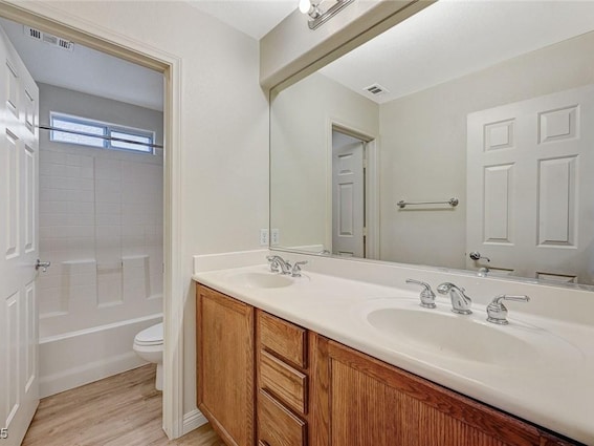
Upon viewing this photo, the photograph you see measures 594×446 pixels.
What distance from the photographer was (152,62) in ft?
4.72

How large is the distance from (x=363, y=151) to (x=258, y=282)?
0.95 m

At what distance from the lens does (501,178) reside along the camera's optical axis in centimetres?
106

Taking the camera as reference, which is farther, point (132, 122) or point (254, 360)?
point (132, 122)

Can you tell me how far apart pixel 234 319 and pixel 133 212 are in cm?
209

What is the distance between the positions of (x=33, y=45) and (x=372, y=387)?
9.08ft

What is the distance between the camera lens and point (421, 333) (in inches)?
39.0

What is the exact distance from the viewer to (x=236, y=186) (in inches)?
68.9

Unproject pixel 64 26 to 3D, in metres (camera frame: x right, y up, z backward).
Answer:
(-1.02, 0.86, -1.17)

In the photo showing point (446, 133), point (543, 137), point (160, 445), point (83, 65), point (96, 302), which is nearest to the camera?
point (543, 137)

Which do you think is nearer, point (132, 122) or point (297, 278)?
point (297, 278)

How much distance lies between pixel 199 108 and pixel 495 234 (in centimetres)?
155

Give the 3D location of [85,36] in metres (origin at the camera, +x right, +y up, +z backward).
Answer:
(-0.97, 0.86, -1.23)

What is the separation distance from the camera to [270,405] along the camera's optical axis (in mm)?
1045

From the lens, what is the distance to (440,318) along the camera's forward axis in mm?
963

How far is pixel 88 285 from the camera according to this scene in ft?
7.98

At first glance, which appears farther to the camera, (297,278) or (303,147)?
(303,147)

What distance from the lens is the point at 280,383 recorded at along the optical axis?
3.29ft

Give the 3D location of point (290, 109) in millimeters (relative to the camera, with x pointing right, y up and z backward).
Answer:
(-48, 768, -1891)

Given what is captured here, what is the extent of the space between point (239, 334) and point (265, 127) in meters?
1.34

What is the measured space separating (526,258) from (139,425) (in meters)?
2.06

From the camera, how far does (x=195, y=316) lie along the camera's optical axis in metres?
1.57

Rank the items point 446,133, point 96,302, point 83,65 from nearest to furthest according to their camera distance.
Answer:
point 446,133, point 83,65, point 96,302
